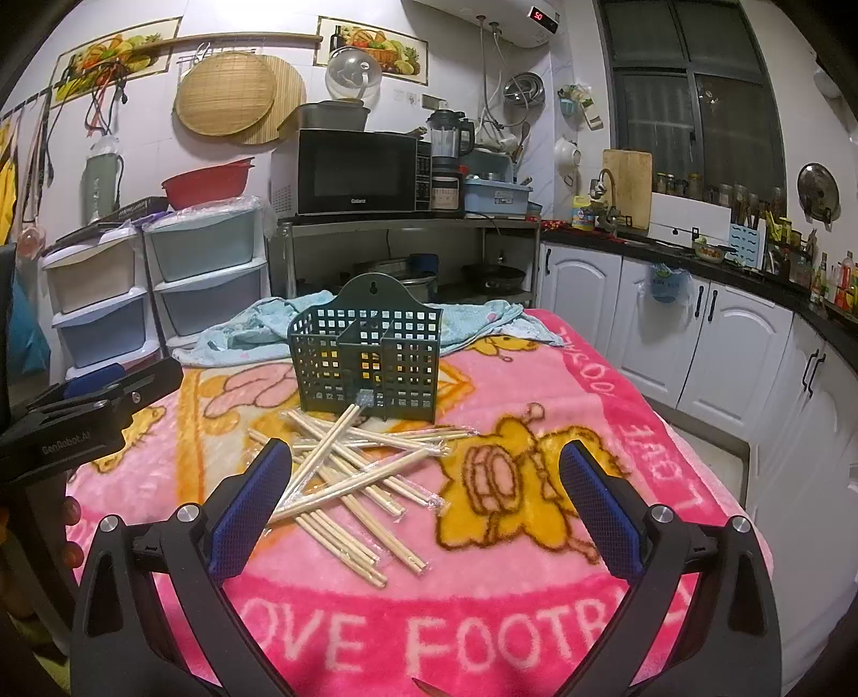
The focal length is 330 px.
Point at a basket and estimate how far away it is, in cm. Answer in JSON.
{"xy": [391, 325], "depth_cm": 39.6}
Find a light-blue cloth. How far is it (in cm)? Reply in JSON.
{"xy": [254, 335], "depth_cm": 56.3}
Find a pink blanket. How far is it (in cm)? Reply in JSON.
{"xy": [513, 596], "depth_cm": 18.3}
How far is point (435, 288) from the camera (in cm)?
121.7
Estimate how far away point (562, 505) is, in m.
0.261
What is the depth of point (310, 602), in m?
0.174
